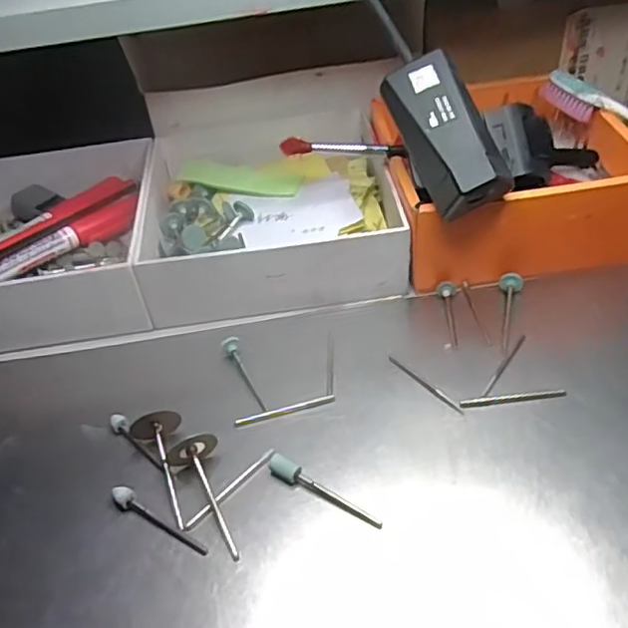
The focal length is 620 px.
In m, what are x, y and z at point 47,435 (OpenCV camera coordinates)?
(-0.116, 0.053, 0.271)

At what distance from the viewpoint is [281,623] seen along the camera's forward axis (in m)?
0.20

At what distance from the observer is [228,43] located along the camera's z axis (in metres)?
0.46

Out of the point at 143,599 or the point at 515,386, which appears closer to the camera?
the point at 143,599

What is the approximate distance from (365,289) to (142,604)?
16.9 centimetres

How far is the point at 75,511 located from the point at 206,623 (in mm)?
73

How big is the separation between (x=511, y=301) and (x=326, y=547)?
15.2 cm

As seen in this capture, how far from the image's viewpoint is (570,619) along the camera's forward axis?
194 millimetres

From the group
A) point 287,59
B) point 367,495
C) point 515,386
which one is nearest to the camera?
point 367,495

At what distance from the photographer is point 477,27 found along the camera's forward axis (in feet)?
1.18

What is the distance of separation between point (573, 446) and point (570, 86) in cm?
19.6

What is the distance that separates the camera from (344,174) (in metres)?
0.36

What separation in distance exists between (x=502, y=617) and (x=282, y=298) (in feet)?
0.55

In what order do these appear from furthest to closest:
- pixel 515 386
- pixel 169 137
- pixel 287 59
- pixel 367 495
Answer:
1. pixel 287 59
2. pixel 169 137
3. pixel 515 386
4. pixel 367 495

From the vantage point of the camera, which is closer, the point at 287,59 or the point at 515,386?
the point at 515,386

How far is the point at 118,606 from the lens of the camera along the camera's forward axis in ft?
0.70

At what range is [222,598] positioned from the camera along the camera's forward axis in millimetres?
209

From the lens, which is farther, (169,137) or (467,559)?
(169,137)

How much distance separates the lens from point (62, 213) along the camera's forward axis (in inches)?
13.96

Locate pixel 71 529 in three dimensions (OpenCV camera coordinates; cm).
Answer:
(-9.2, 8.2, 23.6)

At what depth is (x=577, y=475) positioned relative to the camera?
0.753ft

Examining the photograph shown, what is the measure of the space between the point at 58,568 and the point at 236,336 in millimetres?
118

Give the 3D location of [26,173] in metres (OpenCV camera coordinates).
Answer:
(-0.177, -0.086, 0.385)
